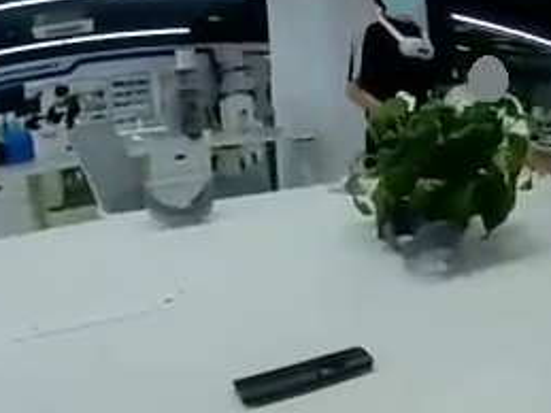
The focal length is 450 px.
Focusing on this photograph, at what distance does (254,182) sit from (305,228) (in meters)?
2.56

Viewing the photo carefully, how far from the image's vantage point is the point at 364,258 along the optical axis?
783 millimetres

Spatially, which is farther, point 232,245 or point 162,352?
point 232,245

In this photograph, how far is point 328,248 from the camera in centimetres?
83.8

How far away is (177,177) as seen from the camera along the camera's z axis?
8.905 ft

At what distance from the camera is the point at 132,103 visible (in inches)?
195.04

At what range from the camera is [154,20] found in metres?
4.87

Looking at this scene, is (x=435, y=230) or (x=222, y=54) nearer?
(x=435, y=230)

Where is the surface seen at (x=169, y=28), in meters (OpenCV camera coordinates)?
(-1.226, -2.149, 4.991)

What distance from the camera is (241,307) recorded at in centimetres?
61.6

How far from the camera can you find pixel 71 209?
9.558ft

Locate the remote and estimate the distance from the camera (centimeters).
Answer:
(303, 375), 43.7 centimeters

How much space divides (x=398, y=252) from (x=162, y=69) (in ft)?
16.13

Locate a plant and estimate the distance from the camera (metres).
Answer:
(449, 167), 0.752 metres

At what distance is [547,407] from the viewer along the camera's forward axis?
357mm

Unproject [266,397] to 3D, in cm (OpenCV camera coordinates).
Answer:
(-0.6, 18.5, 41.1)

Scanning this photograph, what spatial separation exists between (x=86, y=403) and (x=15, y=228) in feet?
7.66

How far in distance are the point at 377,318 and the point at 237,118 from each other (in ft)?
10.24

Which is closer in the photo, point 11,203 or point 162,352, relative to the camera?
point 162,352
